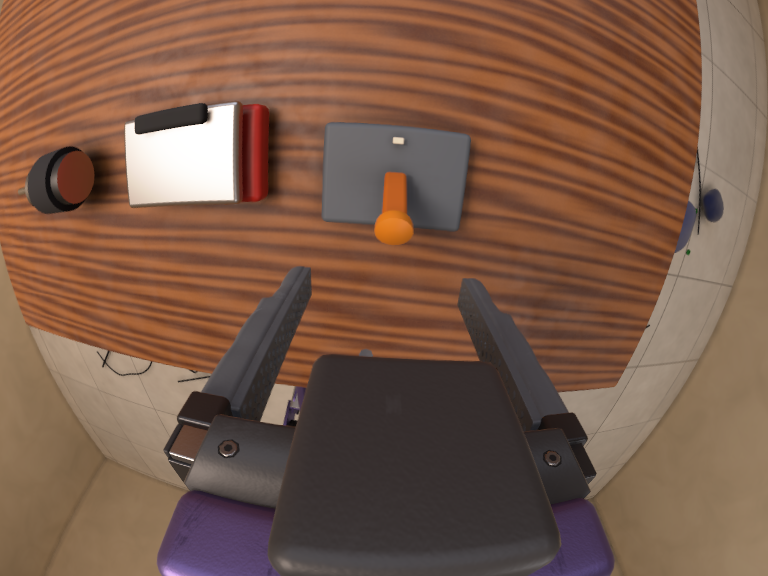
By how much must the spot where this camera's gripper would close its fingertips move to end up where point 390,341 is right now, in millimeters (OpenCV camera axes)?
(7, 68, 223)

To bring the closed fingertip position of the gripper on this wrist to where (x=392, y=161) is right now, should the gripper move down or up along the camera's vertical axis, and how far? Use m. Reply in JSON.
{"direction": "up", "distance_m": 0.117}

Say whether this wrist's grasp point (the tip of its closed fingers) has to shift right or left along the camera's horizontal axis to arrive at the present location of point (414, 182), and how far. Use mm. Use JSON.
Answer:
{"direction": "right", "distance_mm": 28}

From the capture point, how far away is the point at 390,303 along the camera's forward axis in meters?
0.368

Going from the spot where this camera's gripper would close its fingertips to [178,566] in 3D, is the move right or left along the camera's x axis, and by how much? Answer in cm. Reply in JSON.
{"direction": "left", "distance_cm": 3.3}

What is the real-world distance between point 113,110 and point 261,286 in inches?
12.57

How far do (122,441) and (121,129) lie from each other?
9.772ft

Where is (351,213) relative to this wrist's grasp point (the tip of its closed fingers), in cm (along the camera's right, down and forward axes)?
(-3.3, -7.2, 13.1)

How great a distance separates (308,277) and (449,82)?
0.245 m

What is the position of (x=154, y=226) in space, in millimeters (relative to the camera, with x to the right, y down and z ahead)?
(-292, -78, 322)

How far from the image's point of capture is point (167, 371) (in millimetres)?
1424

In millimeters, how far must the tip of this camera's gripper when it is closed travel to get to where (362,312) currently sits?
209

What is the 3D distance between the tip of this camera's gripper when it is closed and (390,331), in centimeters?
22.4

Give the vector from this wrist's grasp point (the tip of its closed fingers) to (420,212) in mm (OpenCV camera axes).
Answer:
(34, -72, 130)

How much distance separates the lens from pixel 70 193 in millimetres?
232

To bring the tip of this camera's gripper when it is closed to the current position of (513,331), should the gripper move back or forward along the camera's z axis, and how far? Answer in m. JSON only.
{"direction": "back", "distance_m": 0.050}

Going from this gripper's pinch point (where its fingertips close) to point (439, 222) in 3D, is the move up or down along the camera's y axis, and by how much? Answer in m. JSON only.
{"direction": "up", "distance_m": 0.064}

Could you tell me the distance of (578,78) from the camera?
9.68 inches

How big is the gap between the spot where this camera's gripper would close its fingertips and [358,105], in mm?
207

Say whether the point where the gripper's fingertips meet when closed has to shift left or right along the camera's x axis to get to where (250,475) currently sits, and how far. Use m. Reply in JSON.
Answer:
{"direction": "left", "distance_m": 0.026}
